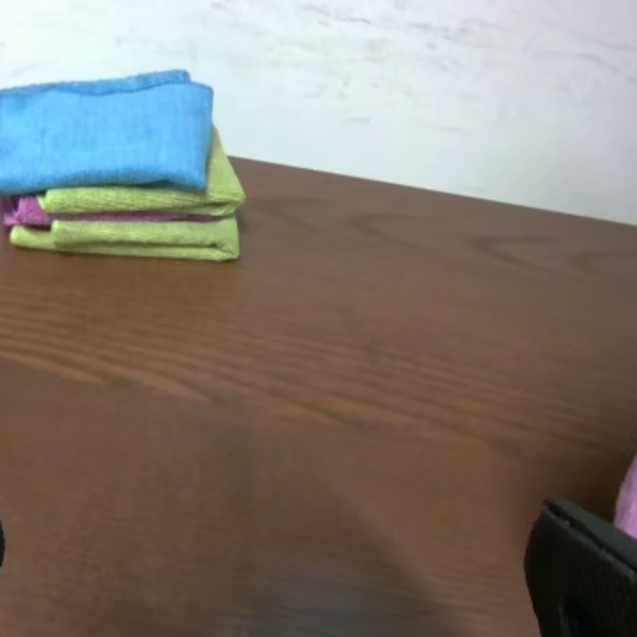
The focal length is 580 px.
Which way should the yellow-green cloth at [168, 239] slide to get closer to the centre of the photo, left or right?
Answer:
Right
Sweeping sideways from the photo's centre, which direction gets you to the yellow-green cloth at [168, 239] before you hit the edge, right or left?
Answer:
Left
